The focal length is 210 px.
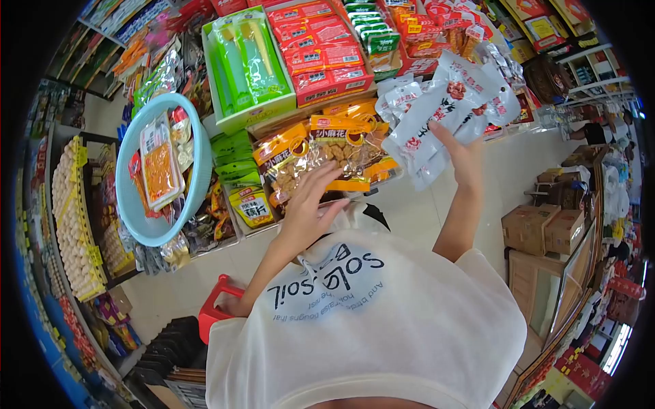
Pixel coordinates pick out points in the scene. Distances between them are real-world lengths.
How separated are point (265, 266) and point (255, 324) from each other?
134 mm

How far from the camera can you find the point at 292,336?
0.192 meters

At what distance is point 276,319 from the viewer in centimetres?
22.4

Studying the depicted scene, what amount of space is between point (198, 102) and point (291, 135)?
11.03 inches

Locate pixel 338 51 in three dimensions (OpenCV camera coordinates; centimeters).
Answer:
(0.6, -30.5, 31.3)

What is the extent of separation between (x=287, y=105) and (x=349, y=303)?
336 millimetres

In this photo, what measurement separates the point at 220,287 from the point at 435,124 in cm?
164.9

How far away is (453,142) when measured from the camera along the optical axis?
9.95 inches

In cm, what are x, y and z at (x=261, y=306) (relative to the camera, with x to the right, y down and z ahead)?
(-9.9, 12.5, 25.0)

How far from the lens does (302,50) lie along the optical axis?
11.93 inches

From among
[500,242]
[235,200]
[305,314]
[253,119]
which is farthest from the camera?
[500,242]

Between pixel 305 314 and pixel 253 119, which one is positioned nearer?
pixel 305 314

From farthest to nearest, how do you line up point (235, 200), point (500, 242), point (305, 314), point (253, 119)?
point (500, 242) > point (235, 200) > point (253, 119) > point (305, 314)

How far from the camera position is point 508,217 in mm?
1541

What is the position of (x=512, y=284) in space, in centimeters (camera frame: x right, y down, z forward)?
(194.0, 78.1, 160.1)

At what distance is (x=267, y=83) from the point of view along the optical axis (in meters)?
0.326

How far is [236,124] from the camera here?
327 millimetres

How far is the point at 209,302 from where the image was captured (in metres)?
1.238

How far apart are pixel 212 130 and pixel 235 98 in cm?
10.8

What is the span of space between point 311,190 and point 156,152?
0.359 metres

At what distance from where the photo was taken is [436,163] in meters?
0.309
